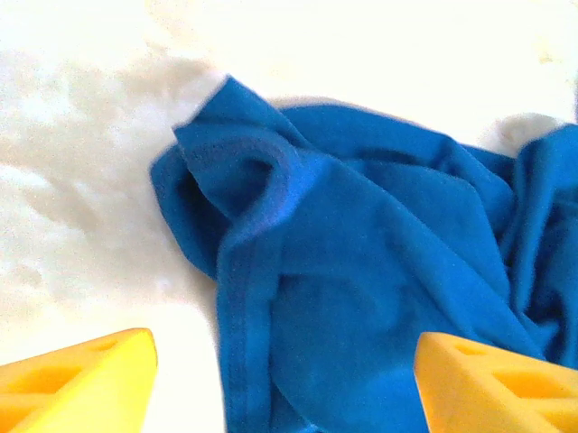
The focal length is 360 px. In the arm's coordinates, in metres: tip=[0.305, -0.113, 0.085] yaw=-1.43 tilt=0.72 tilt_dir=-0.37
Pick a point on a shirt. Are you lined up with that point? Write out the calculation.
Shirt: pixel (361, 271)
Where the gripper would land if lowered vertically: (232, 323)
Offset right in the picture ≈ 0.044 m
Offset up in the picture ≈ 0.022 m
Picture right, in the arm's axes = (cos(yaw), sin(yaw)) = (cos(-1.43), sin(-1.43)) = (0.140, -0.990)
Picture up, in the arm's axes = (-sin(yaw), cos(yaw)) = (0.990, 0.140)
Move = offset right * picture right + offset up * picture up = 0.044 * (0.140, -0.990) + 0.022 * (0.990, 0.140) = (0.028, -0.040) m
Target = tip + move = (0.305, -0.113) + (0.028, -0.040) = (0.333, -0.153) m
Length of the move = sqrt(0.028^2 + (-0.040)^2) = 0.049 m
Lined up (within 0.02 m)? 0.049 >= 0.02, so no
